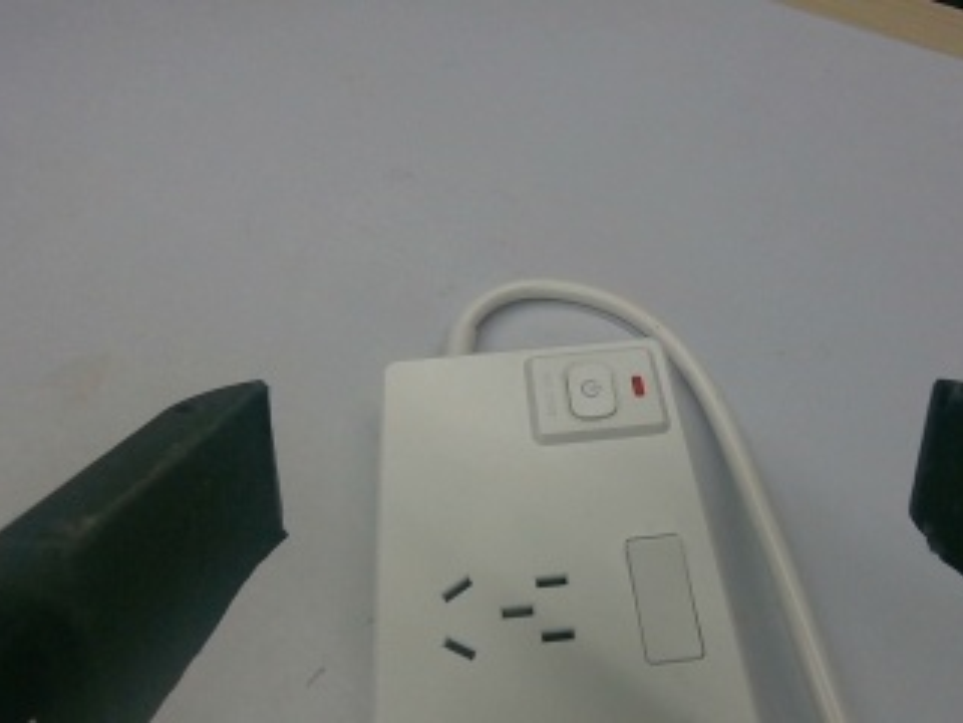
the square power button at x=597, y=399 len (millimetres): 39
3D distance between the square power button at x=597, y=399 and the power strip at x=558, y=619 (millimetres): 60
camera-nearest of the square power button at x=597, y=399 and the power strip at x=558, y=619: power strip
